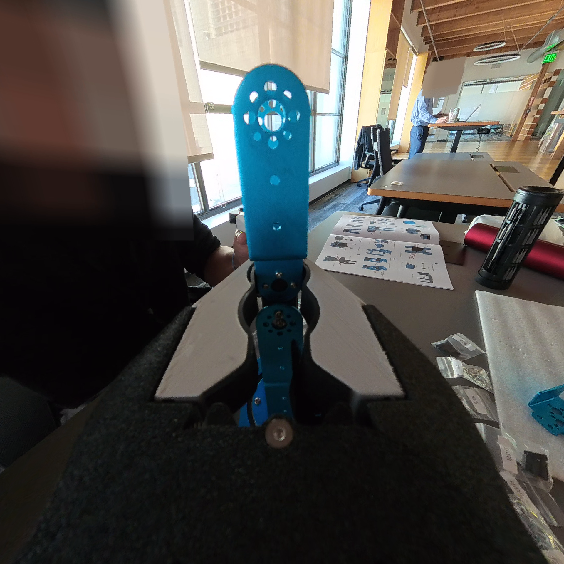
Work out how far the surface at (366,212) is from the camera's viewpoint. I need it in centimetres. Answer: 328.7 cm
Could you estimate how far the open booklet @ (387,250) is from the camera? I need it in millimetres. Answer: 613 mm
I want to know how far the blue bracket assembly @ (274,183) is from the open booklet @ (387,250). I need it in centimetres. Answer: 59.5 cm
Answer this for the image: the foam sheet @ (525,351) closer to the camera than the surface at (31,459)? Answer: nope
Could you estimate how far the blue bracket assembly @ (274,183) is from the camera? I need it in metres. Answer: 0.089 m
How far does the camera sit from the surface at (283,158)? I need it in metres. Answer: 0.084 m
